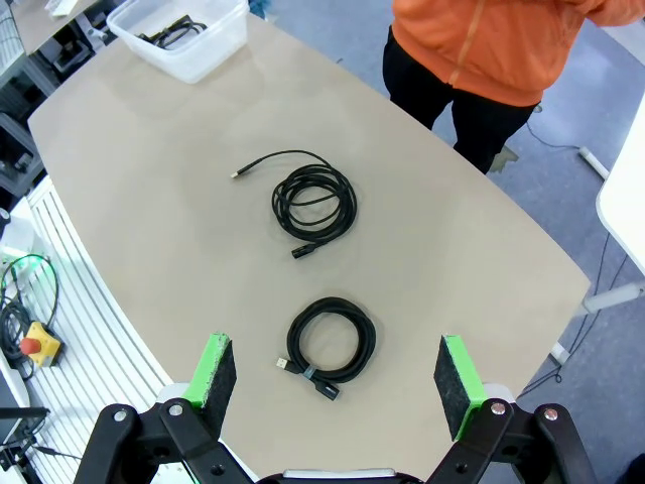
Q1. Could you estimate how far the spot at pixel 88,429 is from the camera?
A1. About 0.616 m.

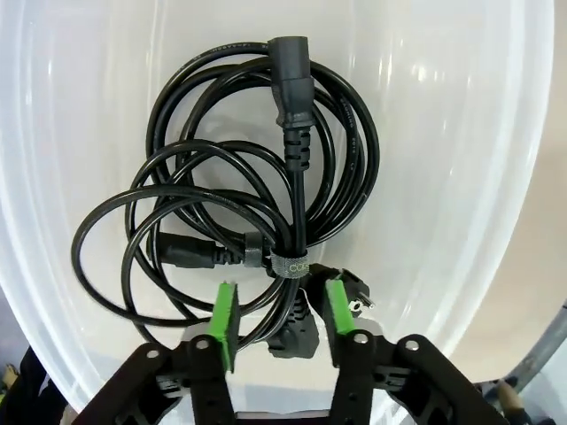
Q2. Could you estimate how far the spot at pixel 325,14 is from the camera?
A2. About 0.161 m.

